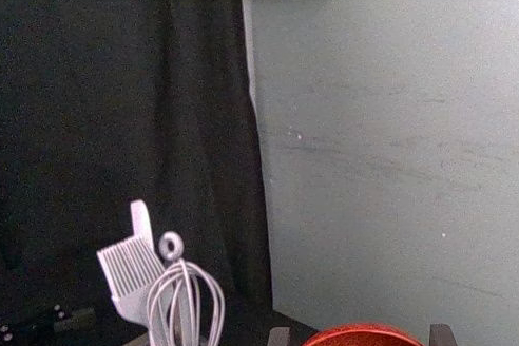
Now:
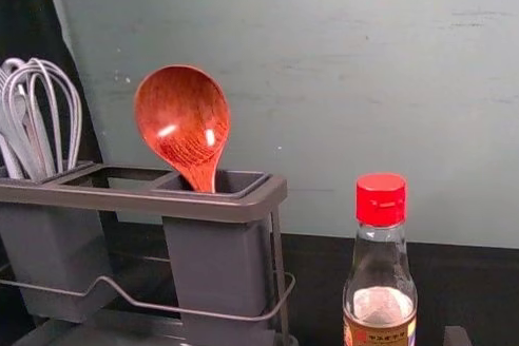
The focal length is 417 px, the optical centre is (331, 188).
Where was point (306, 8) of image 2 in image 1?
[503, 90]
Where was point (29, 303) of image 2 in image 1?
out of view
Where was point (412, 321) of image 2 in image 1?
out of view
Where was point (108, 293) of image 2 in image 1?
out of view
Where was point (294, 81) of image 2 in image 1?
[474, 168]
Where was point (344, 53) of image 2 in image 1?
out of view
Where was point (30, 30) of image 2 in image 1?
[223, 86]
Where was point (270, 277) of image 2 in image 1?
out of view
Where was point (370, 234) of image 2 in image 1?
out of view
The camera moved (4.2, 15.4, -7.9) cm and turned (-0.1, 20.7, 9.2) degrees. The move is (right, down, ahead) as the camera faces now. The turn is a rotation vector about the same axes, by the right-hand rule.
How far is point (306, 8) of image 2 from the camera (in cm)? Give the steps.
In image 1: (503, 90)
Lens distortion: small
Without the rotation = (503, 90) rotated by (0.1, -20.7, -9.2) degrees = (328, 83)
Disparity in y = 83 − 8 = 75 px
Pixels from centre = 83 − 188 = -105 px
Depth = (focal length × move down − pixels from centre × move ahead) ÷ disparity = (417 × 15.4 − (-105) × (-7.9)) ÷ 75 = (6421.8 − 829.5) ÷ 75 = 5592.3 ÷ 75 = 74.6 cm
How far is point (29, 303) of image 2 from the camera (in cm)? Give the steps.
In image 1: out of view, so can't triangulate
Estimated depth ≈ 33.0 cm
